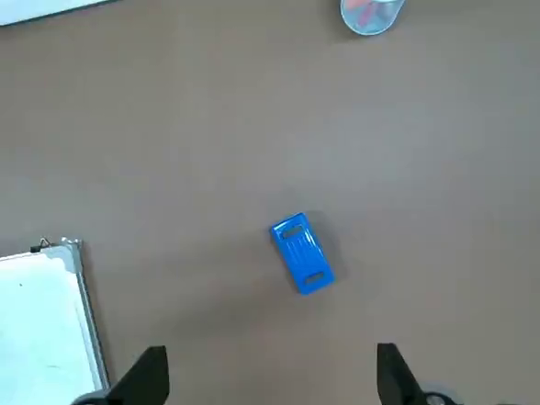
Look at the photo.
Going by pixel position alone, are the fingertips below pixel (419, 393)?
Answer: No
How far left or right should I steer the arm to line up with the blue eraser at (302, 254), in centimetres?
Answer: Right by 1.8 cm
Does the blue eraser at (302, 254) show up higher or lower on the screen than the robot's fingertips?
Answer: Higher
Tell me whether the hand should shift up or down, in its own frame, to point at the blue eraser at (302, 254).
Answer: Down
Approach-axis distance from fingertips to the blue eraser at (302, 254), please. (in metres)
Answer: Around 0.334 m
